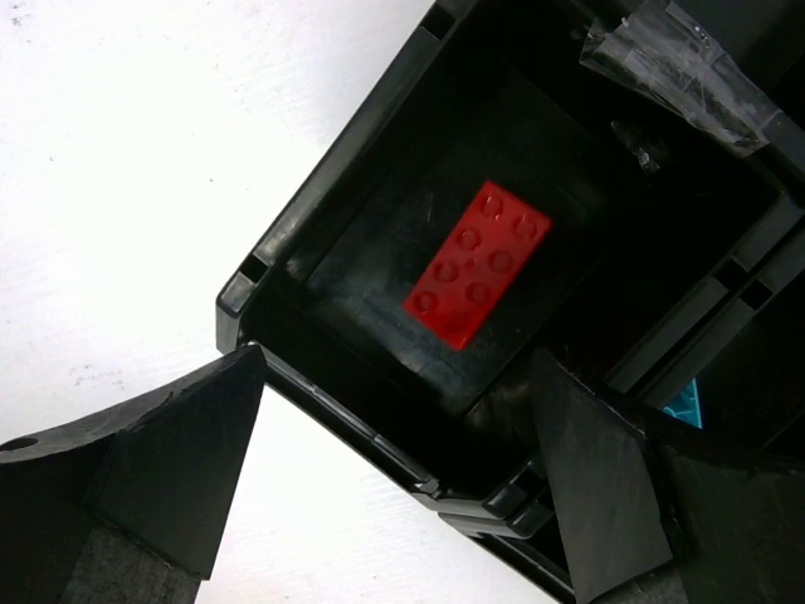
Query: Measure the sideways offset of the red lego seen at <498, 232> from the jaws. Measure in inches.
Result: Right by 1.5 in.
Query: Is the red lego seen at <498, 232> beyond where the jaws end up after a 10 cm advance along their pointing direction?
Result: Nope.
